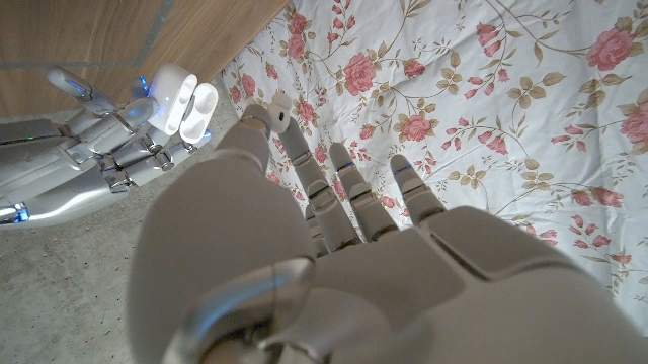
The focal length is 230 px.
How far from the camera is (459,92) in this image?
450mm

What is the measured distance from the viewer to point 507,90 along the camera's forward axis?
40.9cm

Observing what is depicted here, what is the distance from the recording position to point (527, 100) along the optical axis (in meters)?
0.40

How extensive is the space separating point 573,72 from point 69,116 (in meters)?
1.03

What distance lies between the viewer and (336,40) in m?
0.53

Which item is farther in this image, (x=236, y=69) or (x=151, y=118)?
(x=236, y=69)

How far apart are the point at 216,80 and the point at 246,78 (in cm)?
16.8

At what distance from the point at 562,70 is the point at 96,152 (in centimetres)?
61.1

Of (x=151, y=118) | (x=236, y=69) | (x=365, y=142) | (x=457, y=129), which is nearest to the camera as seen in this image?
(x=151, y=118)

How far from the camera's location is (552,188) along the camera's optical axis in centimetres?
43.0

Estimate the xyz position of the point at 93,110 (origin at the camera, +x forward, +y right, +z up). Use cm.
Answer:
(21.1, -21.1, 6.6)

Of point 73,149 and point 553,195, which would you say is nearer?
point 73,149

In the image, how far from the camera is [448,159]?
50.9cm

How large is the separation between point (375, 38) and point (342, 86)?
0.12 meters

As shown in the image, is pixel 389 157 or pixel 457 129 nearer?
pixel 457 129

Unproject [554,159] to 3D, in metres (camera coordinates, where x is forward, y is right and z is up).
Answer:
(0.411, 0.429, 0.047)

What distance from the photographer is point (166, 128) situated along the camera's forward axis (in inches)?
8.46

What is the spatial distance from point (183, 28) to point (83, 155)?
407mm

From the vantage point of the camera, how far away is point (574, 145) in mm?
387

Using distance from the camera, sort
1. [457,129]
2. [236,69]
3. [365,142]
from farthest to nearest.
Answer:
[236,69], [365,142], [457,129]

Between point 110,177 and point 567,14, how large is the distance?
0.63m

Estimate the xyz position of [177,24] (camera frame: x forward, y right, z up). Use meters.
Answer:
(0.442, -0.276, 0.293)

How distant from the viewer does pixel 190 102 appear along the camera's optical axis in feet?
0.73
